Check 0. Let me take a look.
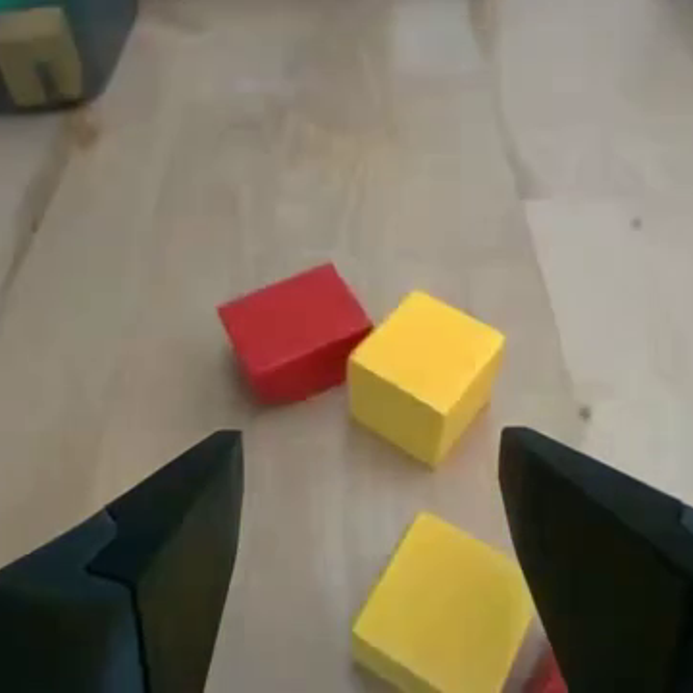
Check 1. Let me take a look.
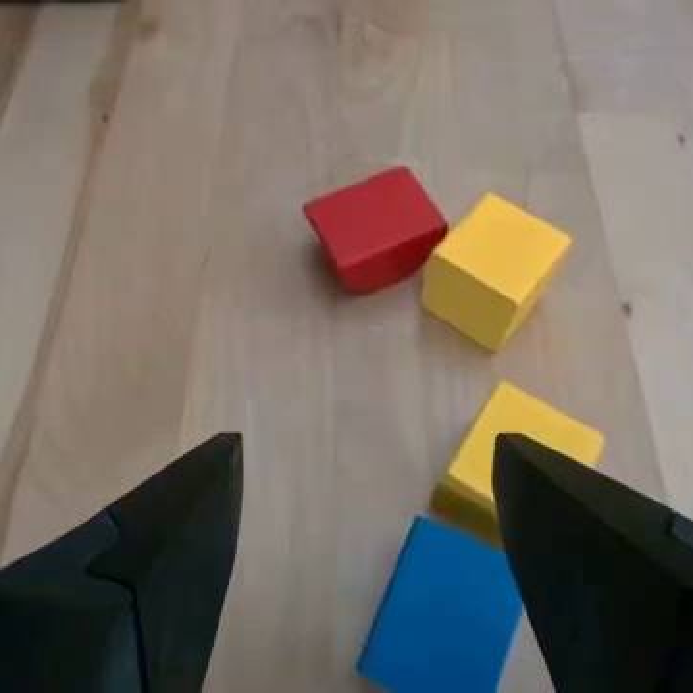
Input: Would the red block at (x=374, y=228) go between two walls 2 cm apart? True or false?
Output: false
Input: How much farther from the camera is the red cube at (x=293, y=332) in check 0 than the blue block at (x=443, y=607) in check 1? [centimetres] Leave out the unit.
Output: 3.4
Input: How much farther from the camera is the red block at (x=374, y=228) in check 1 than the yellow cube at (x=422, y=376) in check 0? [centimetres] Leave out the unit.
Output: 4.2
